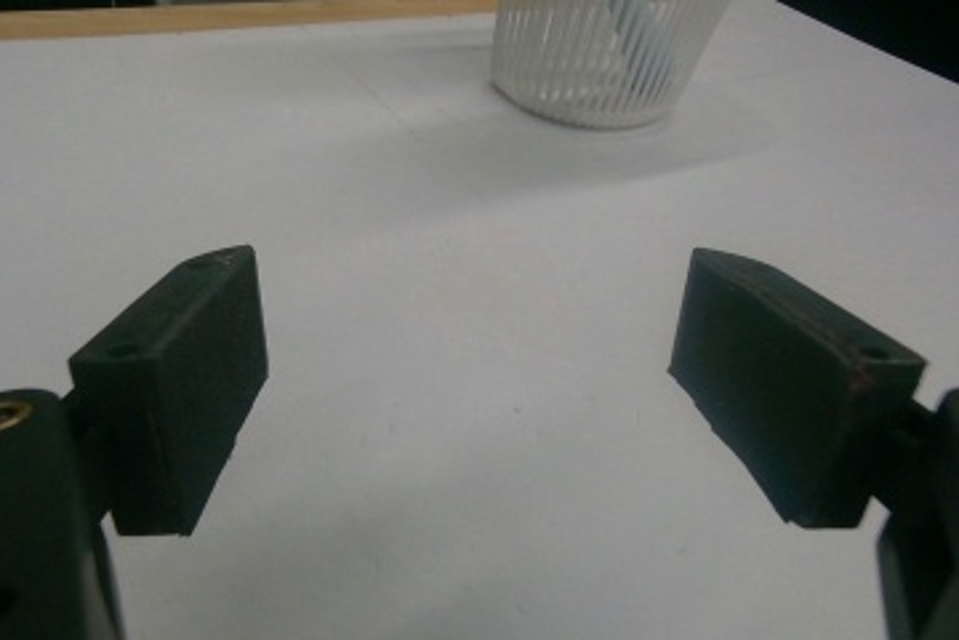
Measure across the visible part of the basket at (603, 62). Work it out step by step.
Actual size ~ 12.0 cm
Edges: (491, 65), (696, 65)
Size in pixels = 696 - 491 = 205 px
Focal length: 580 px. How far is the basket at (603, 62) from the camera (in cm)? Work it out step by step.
Distance from the camera = focal length * actual size / size in pixels = 580 * 12.0 / 205 = 34.0 cm
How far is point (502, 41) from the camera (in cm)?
33.6
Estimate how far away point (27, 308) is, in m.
0.187
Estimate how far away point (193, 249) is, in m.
0.219
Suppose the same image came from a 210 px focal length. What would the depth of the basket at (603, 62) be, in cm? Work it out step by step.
Distance from the camera = focal length * actual size / size in pixels = 210 * 12.0 / 205 = 12.3 cm
